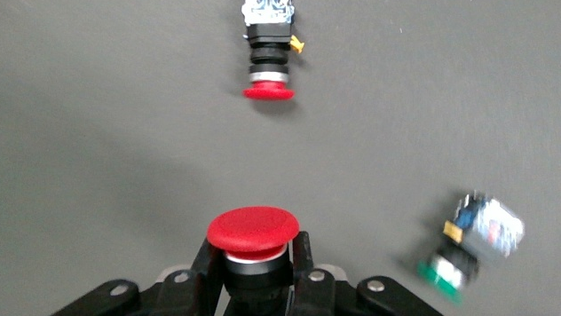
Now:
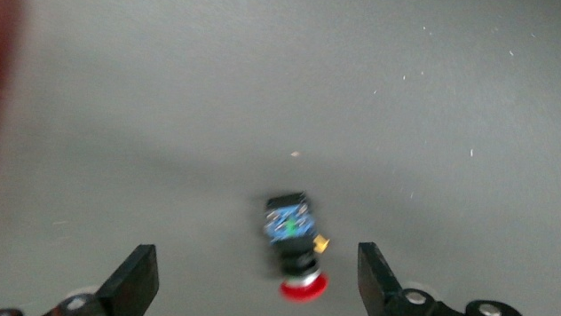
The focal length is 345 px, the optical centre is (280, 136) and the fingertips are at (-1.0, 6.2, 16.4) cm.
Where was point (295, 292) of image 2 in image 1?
[259, 90]
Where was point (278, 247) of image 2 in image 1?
[252, 34]
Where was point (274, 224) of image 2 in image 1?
[253, 7]
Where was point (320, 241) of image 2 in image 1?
[295, 42]
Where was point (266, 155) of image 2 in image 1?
out of view
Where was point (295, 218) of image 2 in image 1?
[274, 7]
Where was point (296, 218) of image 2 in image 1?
[276, 8]
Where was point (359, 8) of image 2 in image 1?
out of view
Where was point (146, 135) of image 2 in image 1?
out of view
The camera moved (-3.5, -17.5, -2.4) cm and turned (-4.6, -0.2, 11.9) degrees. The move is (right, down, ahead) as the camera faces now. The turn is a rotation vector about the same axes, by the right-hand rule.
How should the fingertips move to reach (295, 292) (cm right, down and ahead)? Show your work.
Match in image 1: (259, 90)
Lens distortion: small
With the camera's turn undone = (259, 90) rotated by (4.6, 0.2, -11.9) degrees = (248, 67)
Disparity in y = 67 - 292 = -225 px
Pixels from centre = 67 - 136 = -69 px
Depth = (focal length * move down - pixels from centre * move ahead) / disparity = (345 * (-17.5) - (-69) * (-2.4)) / (-225) = (-6037.5 - 165.6) / (-225) = -6203.1 / (-225) = 27.6 cm
Right of the camera = (x - centre x) * depth / focal length = (295 - 280) * 27.6 / 345 = 1.2 cm
Down from the camera = (y - centre y) * depth / focal length = (292 - 136) * 27.6 / 345 = 12.5 cm
Offset = (right, down, depth) - fingertips = (1.2, 12.5, 27.6) - (-1.0, 6.2, 16.4) = (2.2, 6.3, 11.2) cm
Between the fingers? no
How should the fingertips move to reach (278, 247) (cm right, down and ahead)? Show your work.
Match in image 1: (252, 34)
Lens distortion: small
With the camera's turn undone = (252, 34) rotated by (4.6, 0.2, -11.9) degrees = (229, 11)
Disparity in y = 11 - 247 = -236 px
Pixels from centre = 11 - 136 = -125 px
Depth = (focal length * move down - pixels from centre * move ahead) / disparity = (345 * (-17.5) - (-125) * (-2.4)) / (-236) = (-6037.5 - 300) / (-236) = -6337.5 / (-236) = 26.9 cm
Right of the camera = (x - centre x) * depth / focal length = (278 - 280) * 26.9 / 345 = -0.2 cm
Down from the camera = (y - centre y) * depth / focal length = (247 - 136) * 26.9 / 345 = 8.7 cm
Offset = (right, down, depth) - fingertips = (-0.2, 8.7, 26.9) - (-1.0, 6.2, 16.4) = (0.8, 2.5, 10.5) cm
Between the fingers? no
